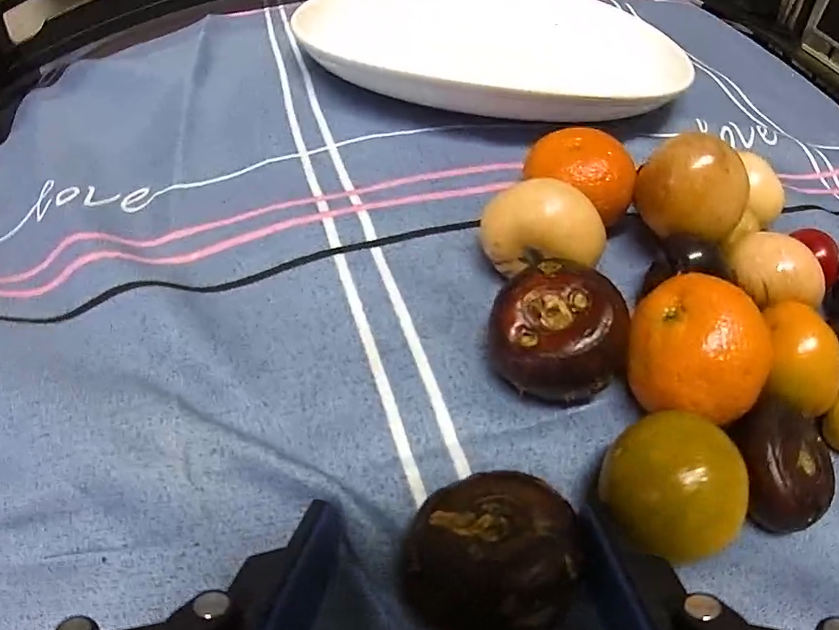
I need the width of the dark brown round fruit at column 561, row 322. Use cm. 4.0 cm.
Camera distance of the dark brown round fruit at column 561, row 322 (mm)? 135 mm.
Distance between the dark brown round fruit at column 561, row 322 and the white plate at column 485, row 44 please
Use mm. 258 mm.
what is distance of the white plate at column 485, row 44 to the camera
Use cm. 28.1 cm.
